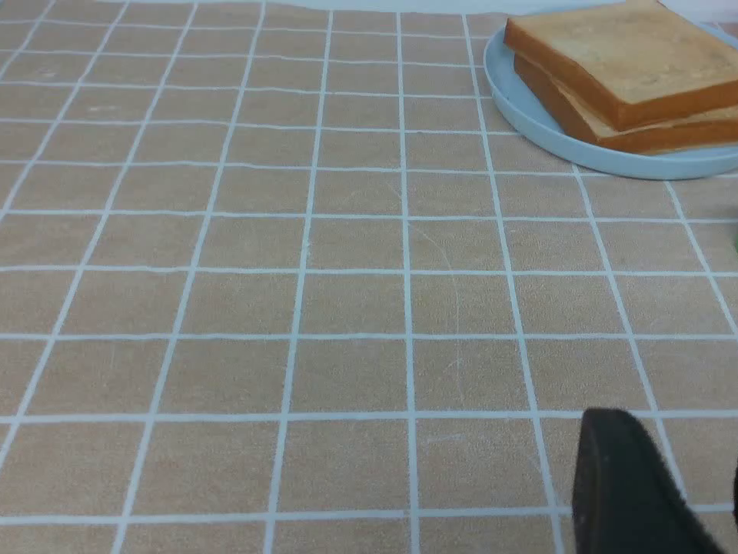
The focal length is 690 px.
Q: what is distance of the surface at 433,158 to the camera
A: 384 mm
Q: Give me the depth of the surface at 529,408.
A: 265 mm
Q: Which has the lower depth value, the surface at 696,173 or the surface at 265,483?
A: the surface at 265,483
